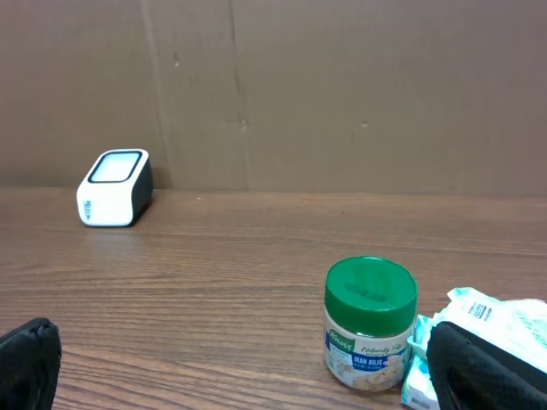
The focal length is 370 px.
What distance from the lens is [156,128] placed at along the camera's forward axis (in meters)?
0.642

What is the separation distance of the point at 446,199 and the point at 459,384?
0.544 m

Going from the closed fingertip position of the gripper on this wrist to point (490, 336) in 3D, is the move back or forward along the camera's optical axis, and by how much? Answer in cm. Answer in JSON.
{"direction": "forward", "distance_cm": 16.1}

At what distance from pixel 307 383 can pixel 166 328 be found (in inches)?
5.73

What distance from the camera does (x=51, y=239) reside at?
0.528m

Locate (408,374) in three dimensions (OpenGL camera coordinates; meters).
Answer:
(0.097, -0.121, -0.270)

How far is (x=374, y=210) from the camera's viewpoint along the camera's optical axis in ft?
1.838

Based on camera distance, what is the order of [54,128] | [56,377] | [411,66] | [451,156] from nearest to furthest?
[56,377] → [411,66] → [451,156] → [54,128]

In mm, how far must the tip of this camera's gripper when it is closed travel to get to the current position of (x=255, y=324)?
274

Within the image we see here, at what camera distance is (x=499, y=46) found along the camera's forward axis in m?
0.500

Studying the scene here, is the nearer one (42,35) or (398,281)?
(398,281)

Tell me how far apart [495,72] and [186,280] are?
1.609 ft

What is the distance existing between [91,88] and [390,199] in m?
0.544

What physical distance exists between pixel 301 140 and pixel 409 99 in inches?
6.70

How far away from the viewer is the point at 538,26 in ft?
1.587

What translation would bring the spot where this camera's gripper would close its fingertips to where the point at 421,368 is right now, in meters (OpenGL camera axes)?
(0.110, -0.082, -0.173)

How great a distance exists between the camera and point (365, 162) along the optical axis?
0.601 m

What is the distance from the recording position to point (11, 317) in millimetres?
377

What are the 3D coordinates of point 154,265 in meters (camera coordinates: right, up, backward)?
(-0.149, -0.076, -0.453)

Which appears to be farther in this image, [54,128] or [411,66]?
[54,128]

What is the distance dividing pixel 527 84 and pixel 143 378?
58.5cm

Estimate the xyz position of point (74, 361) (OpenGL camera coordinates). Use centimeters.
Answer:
(-17.9, -14.1, -32.1)

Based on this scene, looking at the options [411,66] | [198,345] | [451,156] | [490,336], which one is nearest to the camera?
[490,336]

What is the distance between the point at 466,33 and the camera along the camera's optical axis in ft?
1.641

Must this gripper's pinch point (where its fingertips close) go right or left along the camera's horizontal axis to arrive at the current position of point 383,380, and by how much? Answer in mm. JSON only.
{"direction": "right", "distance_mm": 87}

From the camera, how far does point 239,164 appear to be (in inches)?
25.30

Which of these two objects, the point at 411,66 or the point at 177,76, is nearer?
the point at 411,66
